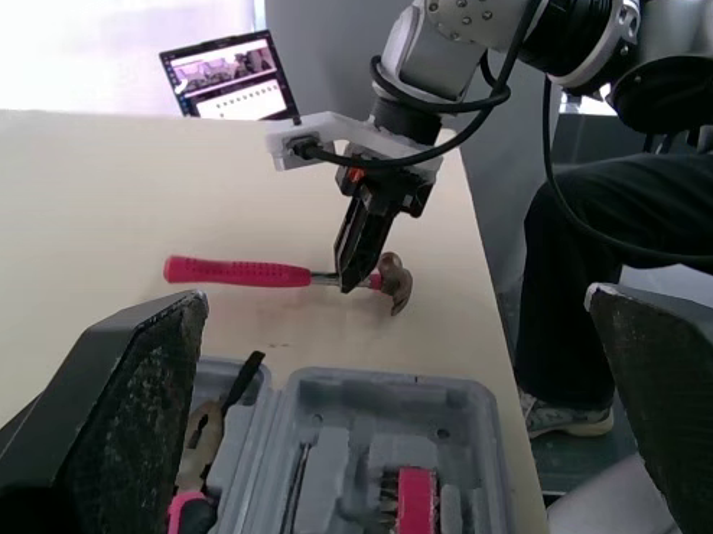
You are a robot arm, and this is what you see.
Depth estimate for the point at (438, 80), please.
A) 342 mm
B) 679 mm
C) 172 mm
A
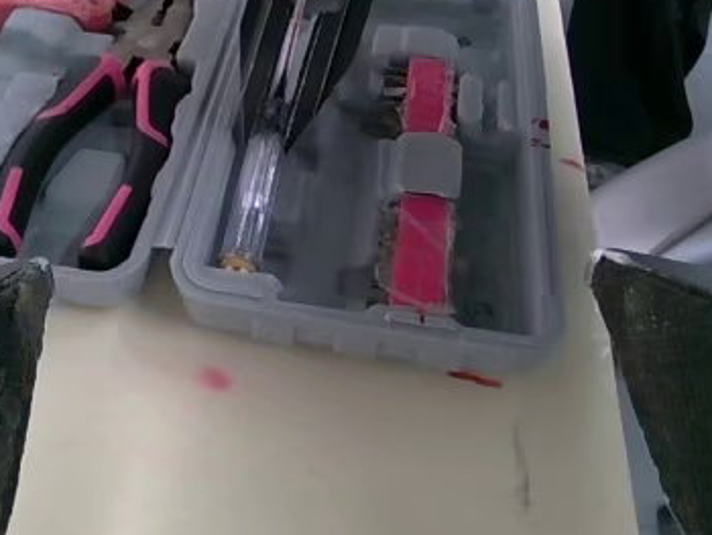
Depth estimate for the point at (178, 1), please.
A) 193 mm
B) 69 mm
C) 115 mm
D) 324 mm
D
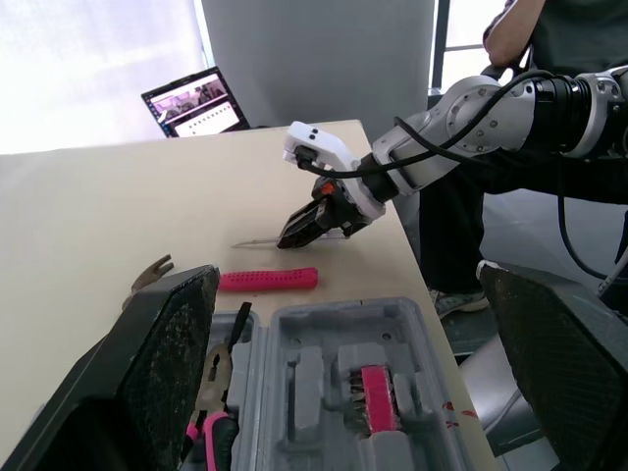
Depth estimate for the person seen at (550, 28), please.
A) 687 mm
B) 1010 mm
B
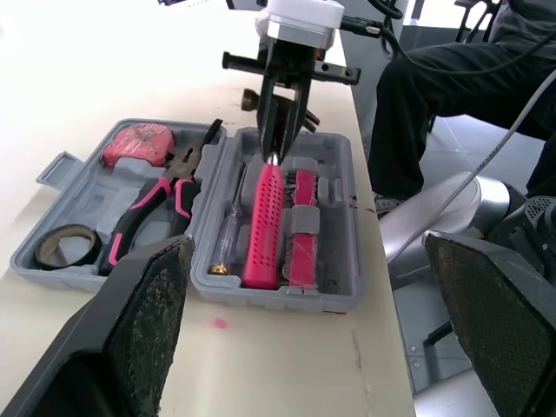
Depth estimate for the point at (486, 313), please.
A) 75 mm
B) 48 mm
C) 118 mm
A
